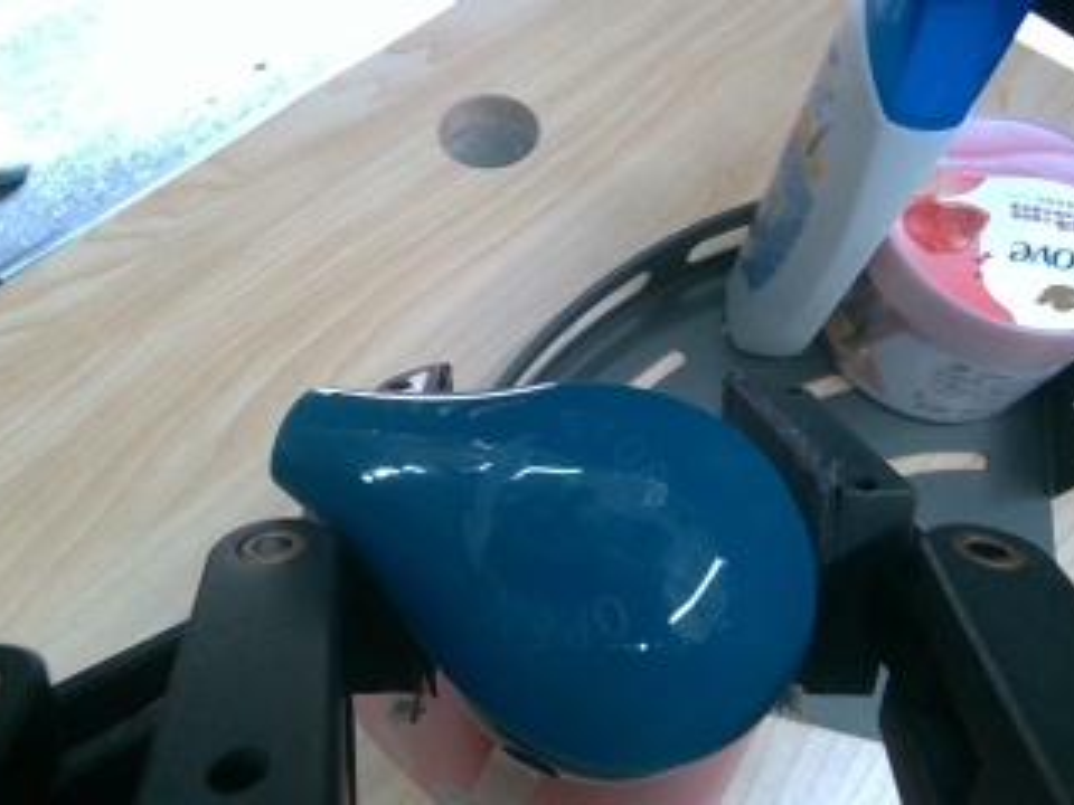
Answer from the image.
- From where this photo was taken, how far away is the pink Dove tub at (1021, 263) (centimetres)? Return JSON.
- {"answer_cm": 23.8}
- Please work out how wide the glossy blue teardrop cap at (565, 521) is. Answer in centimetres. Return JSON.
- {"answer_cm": 4.6}
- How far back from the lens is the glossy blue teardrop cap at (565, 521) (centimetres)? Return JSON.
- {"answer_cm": 7.3}
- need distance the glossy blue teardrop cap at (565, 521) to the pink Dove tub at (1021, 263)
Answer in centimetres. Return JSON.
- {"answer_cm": 23.8}
